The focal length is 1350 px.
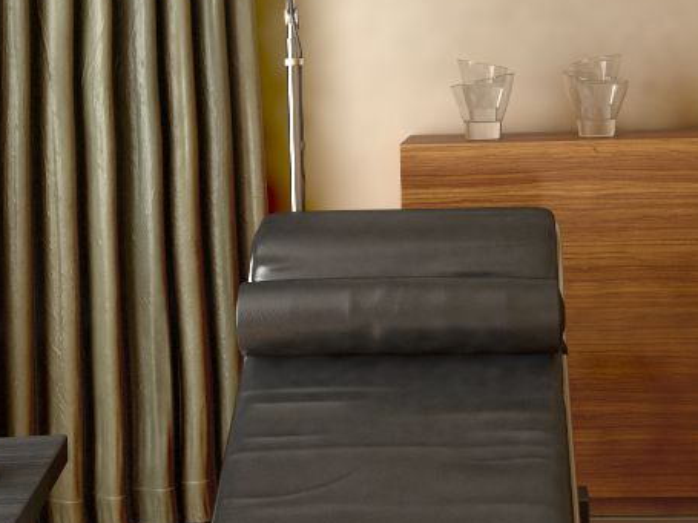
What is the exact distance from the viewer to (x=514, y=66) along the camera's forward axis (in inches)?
135

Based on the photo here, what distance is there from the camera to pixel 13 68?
9.72ft

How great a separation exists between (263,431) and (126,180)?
1.04 meters

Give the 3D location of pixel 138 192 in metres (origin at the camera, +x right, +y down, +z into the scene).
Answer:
(-0.48, -0.16, 3.16)

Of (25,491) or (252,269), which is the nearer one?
(25,491)

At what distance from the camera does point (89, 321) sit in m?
3.17

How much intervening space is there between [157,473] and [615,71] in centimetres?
141

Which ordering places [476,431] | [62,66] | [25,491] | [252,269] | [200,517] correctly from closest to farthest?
[25,491] < [476,431] < [252,269] < [62,66] < [200,517]

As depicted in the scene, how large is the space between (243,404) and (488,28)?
1.45 m

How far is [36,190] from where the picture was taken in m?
3.10

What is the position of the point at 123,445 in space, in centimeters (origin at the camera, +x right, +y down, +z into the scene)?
(-51, 41, 319)

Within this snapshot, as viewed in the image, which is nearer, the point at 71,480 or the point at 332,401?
the point at 332,401

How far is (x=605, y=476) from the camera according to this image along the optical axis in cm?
312

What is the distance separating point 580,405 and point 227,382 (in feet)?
2.73

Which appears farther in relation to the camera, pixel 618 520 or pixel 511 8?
pixel 511 8

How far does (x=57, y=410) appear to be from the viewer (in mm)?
3148

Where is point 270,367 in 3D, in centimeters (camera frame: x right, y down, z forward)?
(-14, 18, 244)

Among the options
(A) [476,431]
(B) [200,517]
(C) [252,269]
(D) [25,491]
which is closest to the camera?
(D) [25,491]

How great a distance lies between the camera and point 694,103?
11.2ft

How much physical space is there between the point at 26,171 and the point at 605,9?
4.85ft

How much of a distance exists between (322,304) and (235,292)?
0.95 metres

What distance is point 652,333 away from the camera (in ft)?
10.0

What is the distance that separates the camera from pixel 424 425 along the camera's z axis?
230 cm
